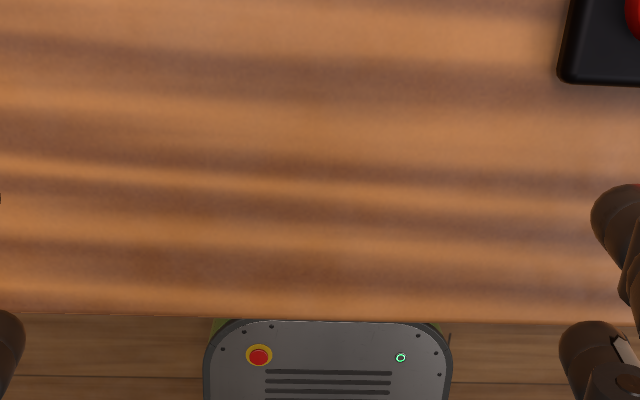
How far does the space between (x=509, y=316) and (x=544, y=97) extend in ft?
0.518

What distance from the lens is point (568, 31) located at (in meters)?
0.318

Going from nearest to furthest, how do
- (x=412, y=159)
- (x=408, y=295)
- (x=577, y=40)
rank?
(x=577, y=40) → (x=412, y=159) → (x=408, y=295)

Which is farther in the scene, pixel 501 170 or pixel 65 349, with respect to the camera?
pixel 65 349

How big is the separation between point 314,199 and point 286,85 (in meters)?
0.075

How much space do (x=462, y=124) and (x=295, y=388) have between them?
802mm

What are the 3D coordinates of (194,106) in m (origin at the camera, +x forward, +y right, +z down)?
(0.338, -0.075, -0.056)

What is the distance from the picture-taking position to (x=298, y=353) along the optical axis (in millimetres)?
1007

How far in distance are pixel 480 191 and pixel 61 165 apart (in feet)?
0.869

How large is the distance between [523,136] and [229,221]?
7.65 inches

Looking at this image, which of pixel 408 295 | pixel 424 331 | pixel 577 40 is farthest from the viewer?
pixel 424 331

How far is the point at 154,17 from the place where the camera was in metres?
0.318

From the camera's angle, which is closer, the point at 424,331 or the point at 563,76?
the point at 563,76

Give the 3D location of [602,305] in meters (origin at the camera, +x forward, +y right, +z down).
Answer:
(0.404, 0.202, 0.075)

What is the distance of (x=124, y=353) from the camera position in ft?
4.243

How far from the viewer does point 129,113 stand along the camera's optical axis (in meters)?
0.339

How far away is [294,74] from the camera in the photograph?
0.333 m

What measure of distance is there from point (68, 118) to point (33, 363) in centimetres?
116.1

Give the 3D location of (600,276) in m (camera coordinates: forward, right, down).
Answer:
(0.395, 0.196, 0.053)

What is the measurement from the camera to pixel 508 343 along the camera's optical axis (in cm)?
132.3

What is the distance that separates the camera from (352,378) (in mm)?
1033

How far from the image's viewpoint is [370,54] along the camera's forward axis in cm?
33.1

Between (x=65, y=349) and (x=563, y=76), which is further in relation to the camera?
(x=65, y=349)
